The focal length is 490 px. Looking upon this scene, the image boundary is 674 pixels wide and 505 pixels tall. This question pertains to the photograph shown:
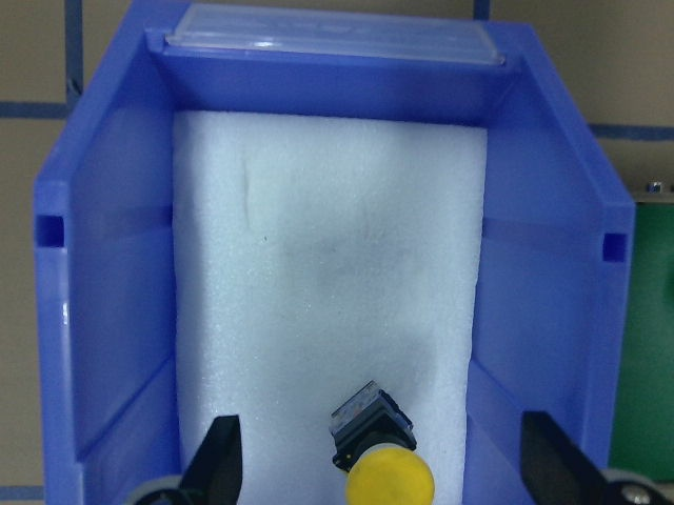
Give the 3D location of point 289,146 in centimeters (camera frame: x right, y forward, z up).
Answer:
(-2.6, 24.6, 5.3)

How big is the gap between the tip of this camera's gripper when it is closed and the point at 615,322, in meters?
0.092

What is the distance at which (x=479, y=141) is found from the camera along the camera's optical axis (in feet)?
0.841

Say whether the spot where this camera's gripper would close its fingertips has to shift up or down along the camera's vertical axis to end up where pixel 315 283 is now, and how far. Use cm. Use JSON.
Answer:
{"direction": "up", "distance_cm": 4.2}

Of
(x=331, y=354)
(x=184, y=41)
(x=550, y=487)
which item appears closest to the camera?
(x=550, y=487)

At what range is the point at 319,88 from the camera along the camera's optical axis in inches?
8.97

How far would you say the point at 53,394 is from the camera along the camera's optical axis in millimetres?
157

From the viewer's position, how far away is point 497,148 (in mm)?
247

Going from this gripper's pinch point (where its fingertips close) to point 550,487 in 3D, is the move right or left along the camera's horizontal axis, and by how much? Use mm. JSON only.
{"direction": "right", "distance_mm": 42}

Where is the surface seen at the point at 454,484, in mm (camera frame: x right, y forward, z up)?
(63, 273, -131)

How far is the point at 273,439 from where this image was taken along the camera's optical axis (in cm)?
26.0

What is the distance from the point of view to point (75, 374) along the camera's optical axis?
0.525 ft

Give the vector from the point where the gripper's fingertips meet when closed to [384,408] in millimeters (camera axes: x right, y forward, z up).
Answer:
(10, 85, -21)

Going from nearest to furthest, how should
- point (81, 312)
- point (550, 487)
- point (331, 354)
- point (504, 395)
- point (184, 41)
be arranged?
point (550, 487), point (81, 312), point (184, 41), point (504, 395), point (331, 354)

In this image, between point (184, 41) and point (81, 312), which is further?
point (184, 41)

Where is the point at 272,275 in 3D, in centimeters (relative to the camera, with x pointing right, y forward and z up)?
(-3.6, 25.3, -1.2)

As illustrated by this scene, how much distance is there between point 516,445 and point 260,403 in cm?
12.8

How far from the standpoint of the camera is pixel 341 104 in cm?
23.8

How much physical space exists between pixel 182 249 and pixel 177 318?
36 millimetres

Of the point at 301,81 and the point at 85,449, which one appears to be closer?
the point at 85,449

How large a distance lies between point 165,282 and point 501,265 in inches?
6.54

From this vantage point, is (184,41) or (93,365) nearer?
(93,365)

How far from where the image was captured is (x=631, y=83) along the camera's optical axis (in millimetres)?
275

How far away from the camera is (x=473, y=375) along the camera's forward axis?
10.31 inches

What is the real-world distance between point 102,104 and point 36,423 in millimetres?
195

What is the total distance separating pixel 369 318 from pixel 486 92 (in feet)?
0.418

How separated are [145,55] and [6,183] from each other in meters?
0.112
